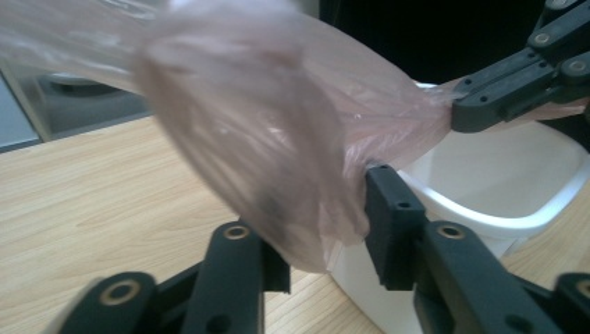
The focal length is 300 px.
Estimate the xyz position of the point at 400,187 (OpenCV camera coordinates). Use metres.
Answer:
(0.030, 0.006, 0.086)

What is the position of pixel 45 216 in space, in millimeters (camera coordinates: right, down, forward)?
(-259, 52, 310)

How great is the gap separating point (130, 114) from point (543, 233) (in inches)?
68.43

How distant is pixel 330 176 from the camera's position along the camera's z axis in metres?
0.09

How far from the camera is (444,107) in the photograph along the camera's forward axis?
0.13m

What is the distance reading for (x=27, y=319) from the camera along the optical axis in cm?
23.2

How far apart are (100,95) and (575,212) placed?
81.21 inches

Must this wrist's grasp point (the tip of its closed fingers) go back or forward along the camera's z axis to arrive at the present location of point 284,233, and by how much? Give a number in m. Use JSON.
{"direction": "back", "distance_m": 0.034}

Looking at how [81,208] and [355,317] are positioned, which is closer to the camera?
[355,317]

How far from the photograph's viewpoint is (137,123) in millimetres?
457

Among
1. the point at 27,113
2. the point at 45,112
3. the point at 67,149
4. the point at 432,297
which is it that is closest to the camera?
the point at 432,297

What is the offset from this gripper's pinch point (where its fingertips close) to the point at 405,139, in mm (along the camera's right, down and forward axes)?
(34, -17, 10)

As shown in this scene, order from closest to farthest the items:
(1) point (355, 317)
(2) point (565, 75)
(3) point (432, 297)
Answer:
1. (3) point (432, 297)
2. (2) point (565, 75)
3. (1) point (355, 317)

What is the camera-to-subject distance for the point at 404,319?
21.4 cm

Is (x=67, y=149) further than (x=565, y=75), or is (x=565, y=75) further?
(x=67, y=149)

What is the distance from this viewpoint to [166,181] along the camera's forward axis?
361 mm

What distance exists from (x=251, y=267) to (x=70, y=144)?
18.13 inches

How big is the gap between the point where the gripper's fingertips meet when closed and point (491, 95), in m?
0.09

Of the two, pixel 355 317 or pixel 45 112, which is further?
pixel 45 112

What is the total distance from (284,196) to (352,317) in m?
0.21

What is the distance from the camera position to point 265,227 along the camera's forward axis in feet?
0.25

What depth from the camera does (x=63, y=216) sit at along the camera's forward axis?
311 mm

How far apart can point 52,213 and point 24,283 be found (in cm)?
8.1

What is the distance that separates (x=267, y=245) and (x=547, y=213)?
13.3cm

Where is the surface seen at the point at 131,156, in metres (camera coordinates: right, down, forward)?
(-0.215, -0.013, 0.395)

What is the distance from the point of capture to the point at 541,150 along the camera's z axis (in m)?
0.21

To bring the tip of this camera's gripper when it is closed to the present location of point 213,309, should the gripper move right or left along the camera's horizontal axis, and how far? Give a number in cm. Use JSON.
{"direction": "left", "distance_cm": 2.4}
